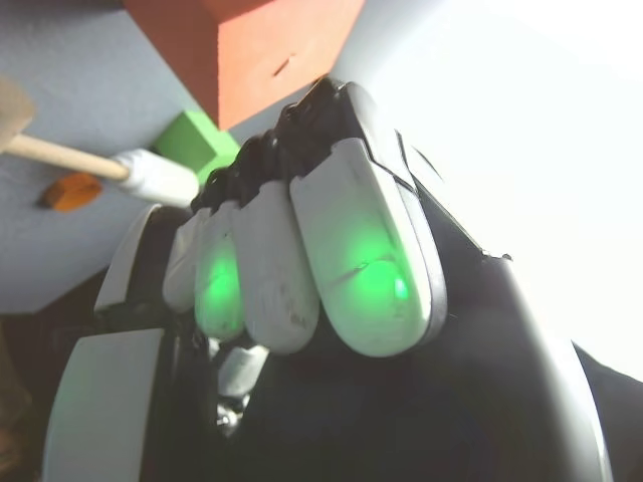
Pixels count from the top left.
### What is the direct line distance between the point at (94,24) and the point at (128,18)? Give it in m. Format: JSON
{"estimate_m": 0.023}

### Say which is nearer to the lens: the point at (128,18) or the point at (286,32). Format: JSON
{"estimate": "point at (286,32)"}

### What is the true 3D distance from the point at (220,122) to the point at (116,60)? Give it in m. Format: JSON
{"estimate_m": 0.116}

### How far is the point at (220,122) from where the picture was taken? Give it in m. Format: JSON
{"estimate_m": 0.219}

